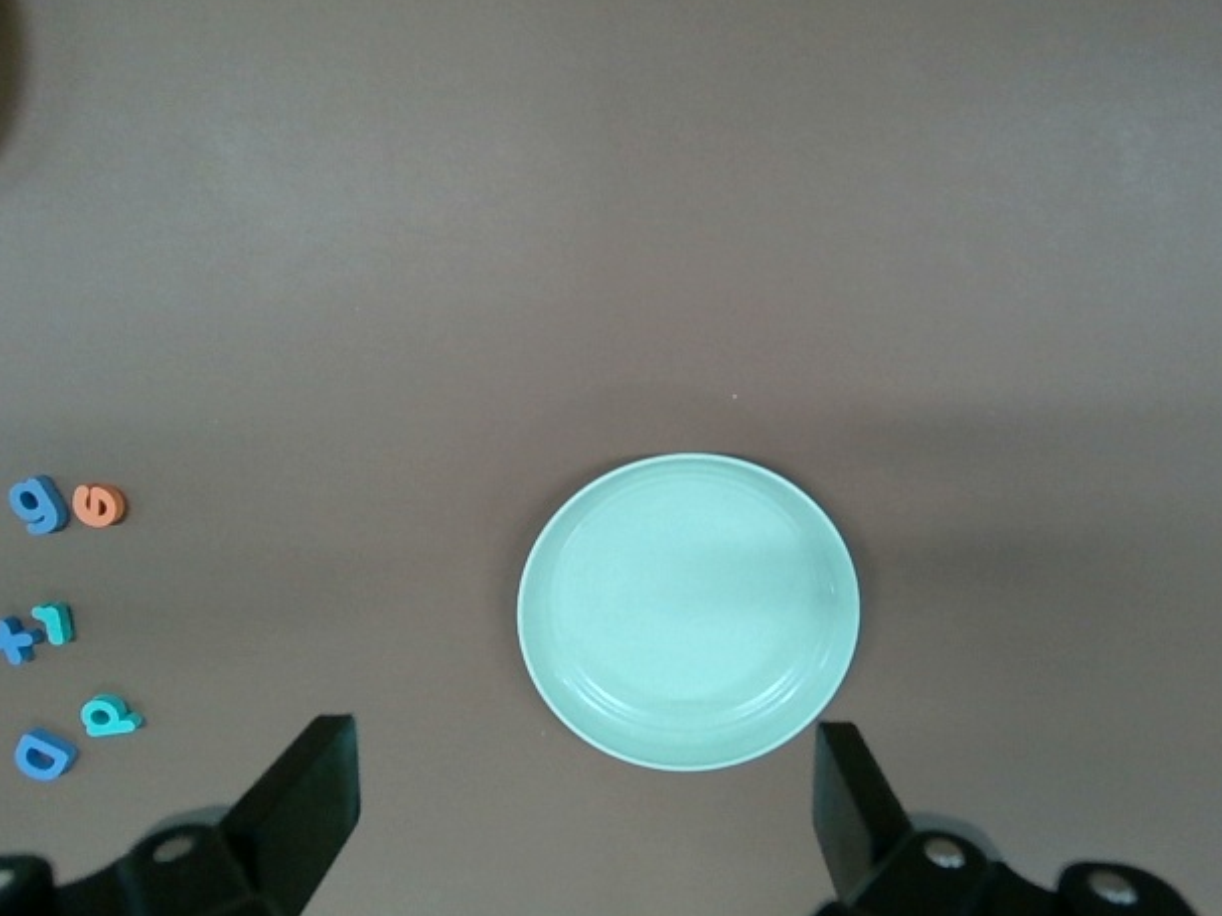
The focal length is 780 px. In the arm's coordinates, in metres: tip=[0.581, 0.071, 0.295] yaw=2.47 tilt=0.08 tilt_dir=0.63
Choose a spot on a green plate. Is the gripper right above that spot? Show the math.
Green plate: pixel (689, 608)
Going straight down, the gripper lands at: (630, 468)
Error right in the image ≈ 0.034 m
Error up in the image ≈ -0.092 m
Image right, in the arm's axes = (cos(yaw), sin(yaw)) = (cos(2.47), sin(2.47)) = (-0.783, 0.622)
Image up, in the arm's axes = (-sin(yaw), cos(yaw)) = (-0.622, -0.783)
Move = error right * image right + error up * image up = 0.034 * (-0.783, 0.622) + (-0.092) * (-0.622, -0.783) = (0.031, 0.093) m
Goal = tip + move = (0.581, 0.071) + (0.031, 0.093) = (0.612, 0.164) m
Distance to move = sqrt(0.031^2 + 0.093^2) = 0.098 m
Lined up (within 0.02 m)? 0.098 >= 0.02, so no
